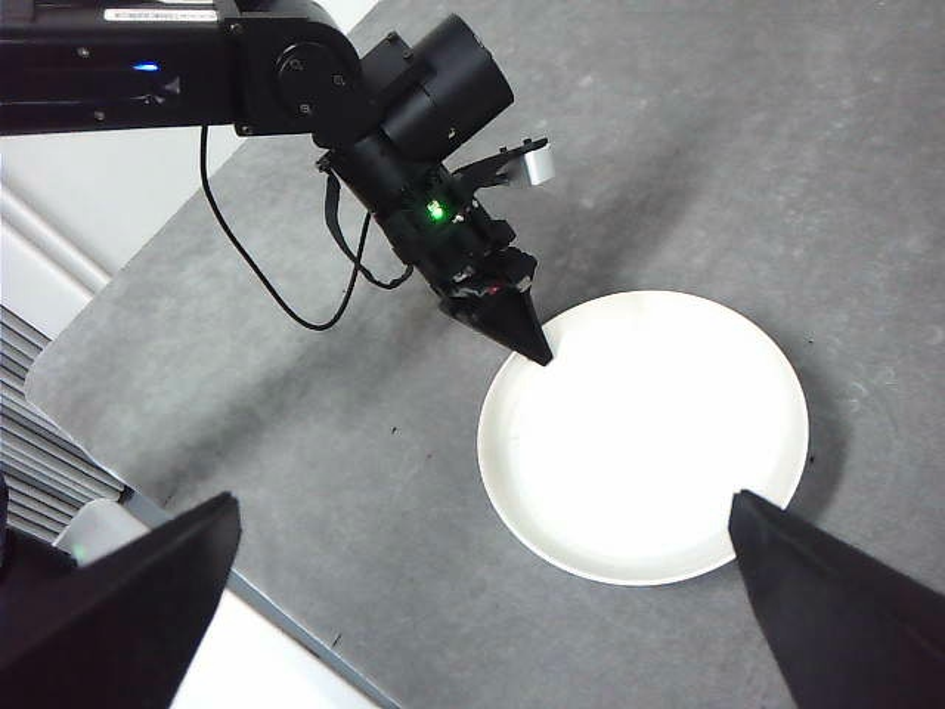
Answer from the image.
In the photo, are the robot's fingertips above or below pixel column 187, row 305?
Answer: Below.
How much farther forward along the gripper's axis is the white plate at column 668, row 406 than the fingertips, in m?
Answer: 0.301 m.
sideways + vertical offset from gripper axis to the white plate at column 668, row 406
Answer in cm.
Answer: 12.3 cm to the right; 12.4 cm down.
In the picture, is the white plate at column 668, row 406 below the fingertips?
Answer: No.
